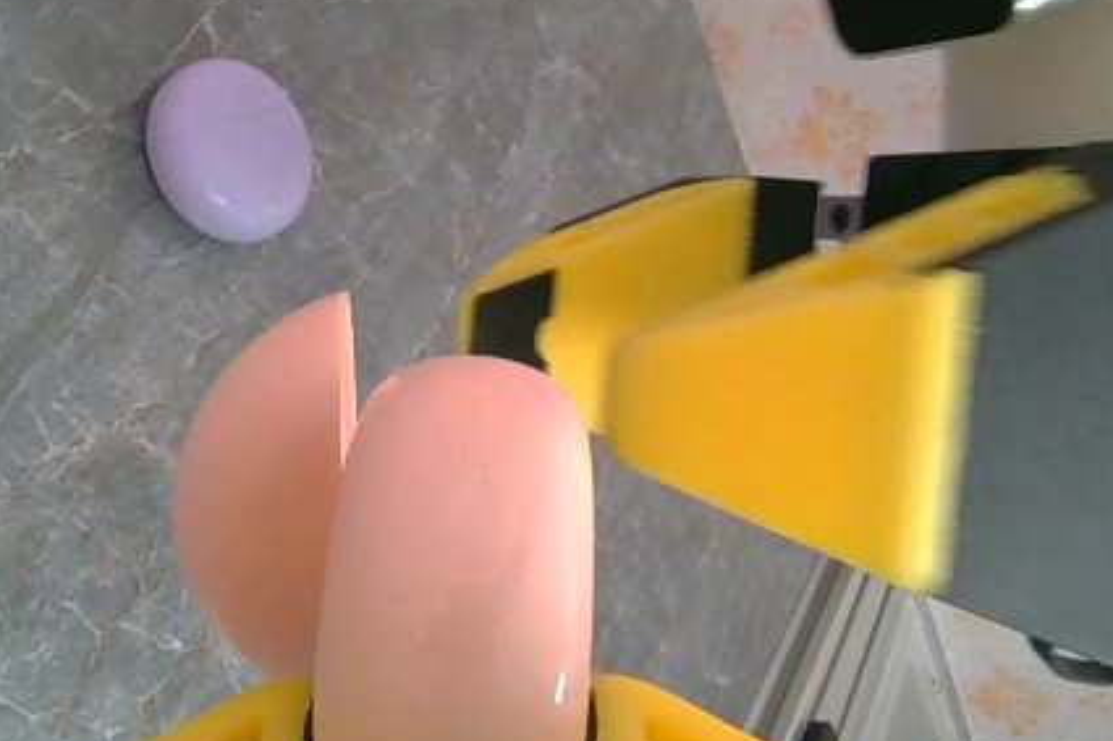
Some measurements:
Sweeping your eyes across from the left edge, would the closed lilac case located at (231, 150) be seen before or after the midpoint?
before
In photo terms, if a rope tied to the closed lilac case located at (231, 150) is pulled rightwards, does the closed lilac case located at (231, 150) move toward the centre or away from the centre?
toward the centre
